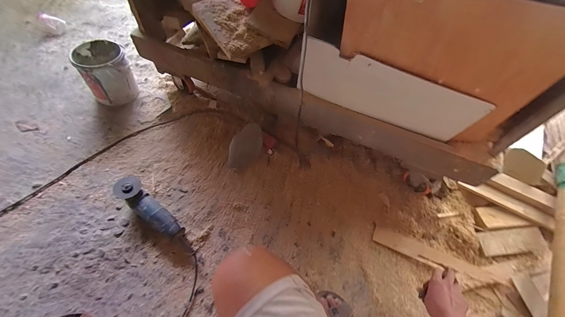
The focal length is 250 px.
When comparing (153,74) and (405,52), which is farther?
(153,74)

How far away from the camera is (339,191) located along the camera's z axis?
0.896 metres

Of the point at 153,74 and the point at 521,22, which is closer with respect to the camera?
the point at 521,22

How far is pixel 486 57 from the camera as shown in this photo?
477mm

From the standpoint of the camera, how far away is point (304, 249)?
796mm

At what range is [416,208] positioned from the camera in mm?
853

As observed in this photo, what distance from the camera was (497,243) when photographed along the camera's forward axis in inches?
31.24

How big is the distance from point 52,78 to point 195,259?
1149mm

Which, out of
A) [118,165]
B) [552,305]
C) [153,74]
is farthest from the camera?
[153,74]

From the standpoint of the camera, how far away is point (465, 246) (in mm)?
790

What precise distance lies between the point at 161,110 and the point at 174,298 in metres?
0.753

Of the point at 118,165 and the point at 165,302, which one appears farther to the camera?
the point at 118,165

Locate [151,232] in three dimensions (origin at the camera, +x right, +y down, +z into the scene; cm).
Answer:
(-42.0, 24.0, 79.9)

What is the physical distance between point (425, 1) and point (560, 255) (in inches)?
32.26

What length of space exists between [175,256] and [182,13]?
96.7 cm

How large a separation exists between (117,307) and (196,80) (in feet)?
2.814

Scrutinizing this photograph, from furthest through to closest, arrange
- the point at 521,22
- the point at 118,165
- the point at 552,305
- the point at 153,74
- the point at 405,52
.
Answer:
the point at 153,74
the point at 118,165
the point at 552,305
the point at 405,52
the point at 521,22

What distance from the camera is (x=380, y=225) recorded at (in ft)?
2.763

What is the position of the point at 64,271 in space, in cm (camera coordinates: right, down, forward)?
(-65.1, 33.8, 74.2)

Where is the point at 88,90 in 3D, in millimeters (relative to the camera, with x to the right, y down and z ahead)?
(-863, -303, 1103)

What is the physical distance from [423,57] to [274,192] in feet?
1.950

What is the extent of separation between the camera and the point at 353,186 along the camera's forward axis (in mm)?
901

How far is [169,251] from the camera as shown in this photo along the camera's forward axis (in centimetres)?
76.5
